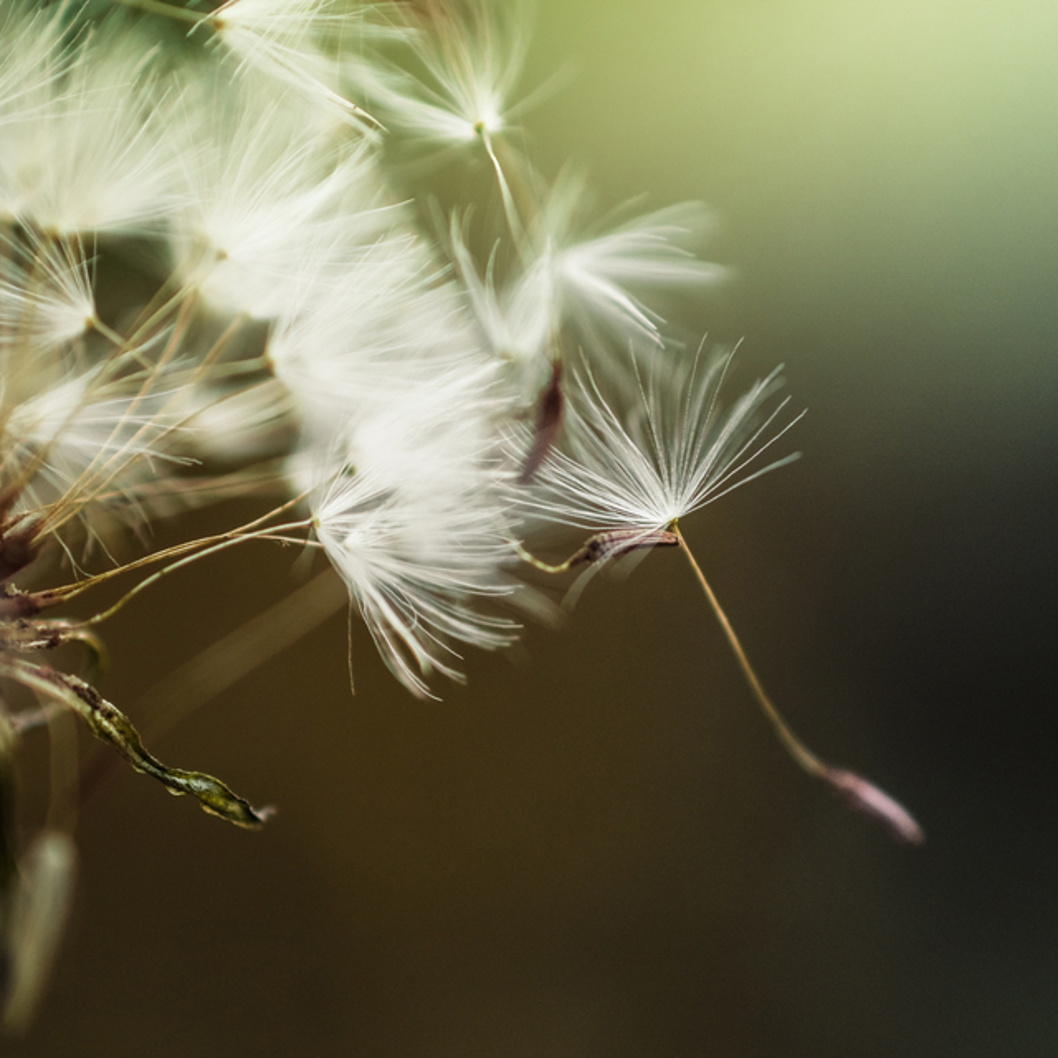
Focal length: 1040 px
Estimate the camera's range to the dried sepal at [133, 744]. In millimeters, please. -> It's 28mm away.
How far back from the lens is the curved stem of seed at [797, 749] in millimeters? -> Looks like 25mm.
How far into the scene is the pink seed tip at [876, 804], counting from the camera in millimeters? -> Roughly 26mm.
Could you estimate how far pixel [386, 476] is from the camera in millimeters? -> Maybe 35mm.
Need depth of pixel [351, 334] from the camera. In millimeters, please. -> 38mm.
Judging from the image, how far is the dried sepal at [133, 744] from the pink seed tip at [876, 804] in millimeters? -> About 20mm apart.
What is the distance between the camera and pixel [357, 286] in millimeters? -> Approximately 38mm.
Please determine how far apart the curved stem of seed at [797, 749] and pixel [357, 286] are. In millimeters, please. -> Approximately 24mm.
